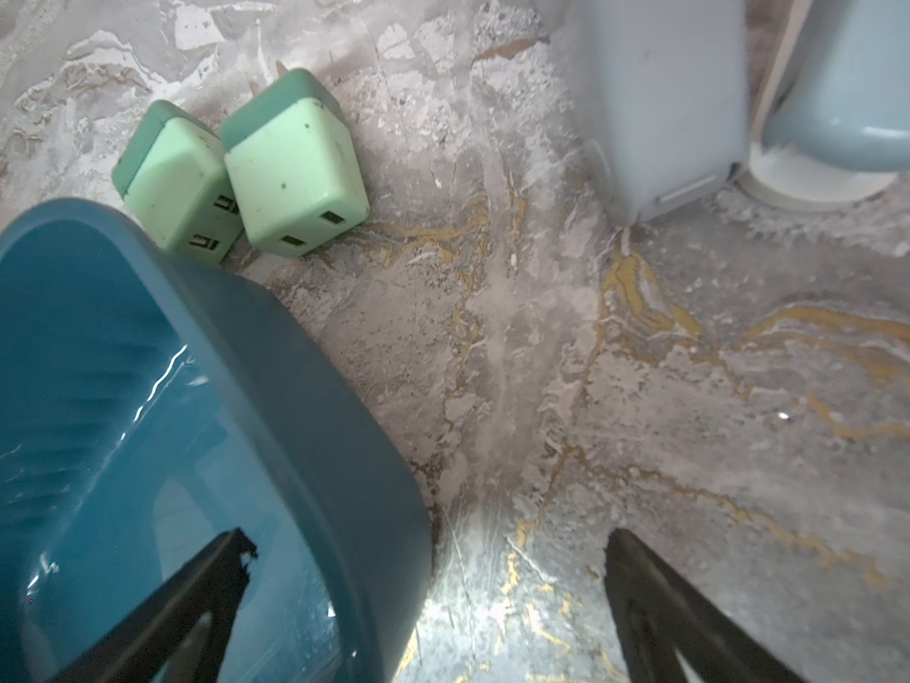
**Question:** How far does the empty blue storage box at <79, 385> sit to either side of the jaws, in cm?
**Answer:** Lining my fingers up with the empty blue storage box at <79, 385> takes a sideways move of 14.1 cm to the left.

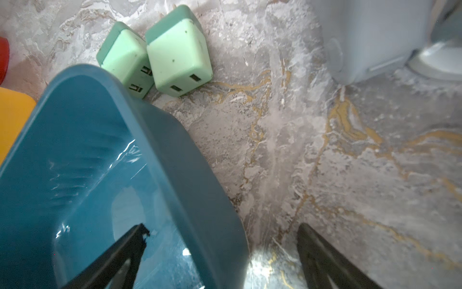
**Question:** How far does the dark blue plastic storage bin at <99, 125> sit to either side of the jaws, in cm?
**Answer:** Lining my fingers up with the dark blue plastic storage bin at <99, 125> takes a sideways move of 10.1 cm to the left.

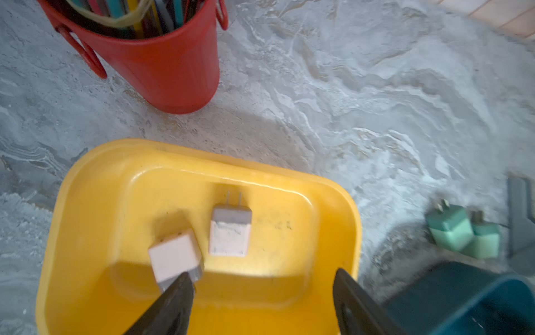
**Question:** How far does the yellow bin at <95, 185> sit to either side of the jaws, in cm?
**Answer:** Lining my fingers up with the yellow bin at <95, 185> takes a sideways move of 14.0 cm to the left.

